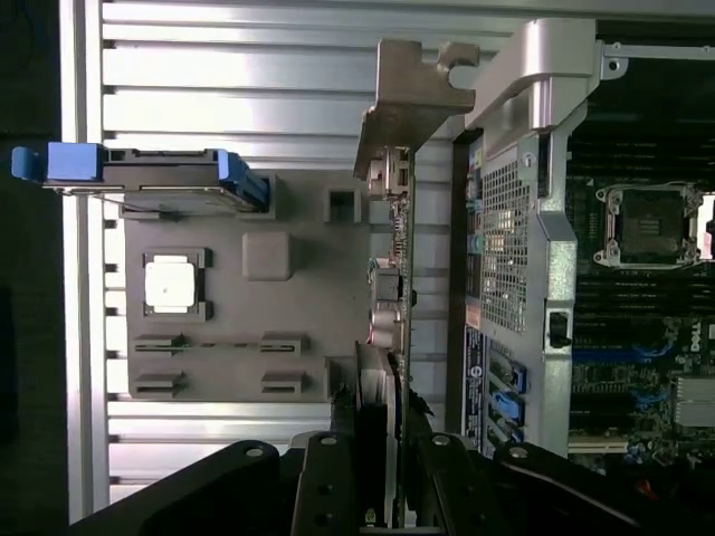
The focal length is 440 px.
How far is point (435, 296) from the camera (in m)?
0.410
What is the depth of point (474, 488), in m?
0.084
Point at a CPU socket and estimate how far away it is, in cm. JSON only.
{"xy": [651, 220], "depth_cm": 39.0}
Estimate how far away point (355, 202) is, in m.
0.359
